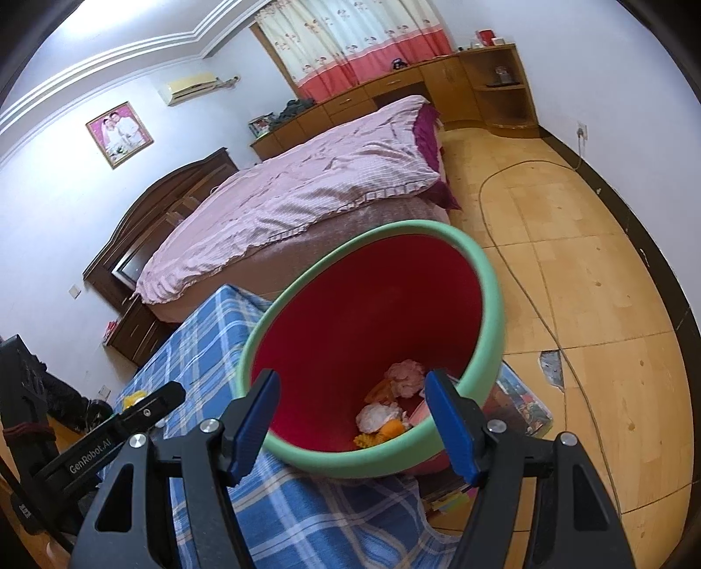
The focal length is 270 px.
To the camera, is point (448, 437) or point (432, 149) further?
point (432, 149)

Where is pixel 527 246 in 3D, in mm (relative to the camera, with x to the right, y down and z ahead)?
(698, -230, 888)

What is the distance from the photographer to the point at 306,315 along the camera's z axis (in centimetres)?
31.8

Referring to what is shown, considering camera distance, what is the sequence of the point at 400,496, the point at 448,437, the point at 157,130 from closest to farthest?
the point at 448,437, the point at 400,496, the point at 157,130

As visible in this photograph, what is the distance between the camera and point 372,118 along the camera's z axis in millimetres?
1393

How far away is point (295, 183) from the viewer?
3.420ft

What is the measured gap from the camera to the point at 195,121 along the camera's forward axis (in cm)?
215.6

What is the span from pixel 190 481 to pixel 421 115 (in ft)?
5.703

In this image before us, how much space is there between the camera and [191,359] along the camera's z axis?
1.183 feet

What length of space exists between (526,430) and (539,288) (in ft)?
2.168

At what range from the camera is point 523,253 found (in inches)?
34.62

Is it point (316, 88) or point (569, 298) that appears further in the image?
point (316, 88)

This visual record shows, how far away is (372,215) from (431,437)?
0.600 metres

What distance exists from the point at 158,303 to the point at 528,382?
1.905 metres

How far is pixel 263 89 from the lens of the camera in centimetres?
257.4

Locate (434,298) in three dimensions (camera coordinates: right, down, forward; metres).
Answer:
(0.096, -0.007, 0.302)

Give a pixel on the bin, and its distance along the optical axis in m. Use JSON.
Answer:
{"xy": [478, 280], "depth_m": 0.184}

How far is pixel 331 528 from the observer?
140 mm
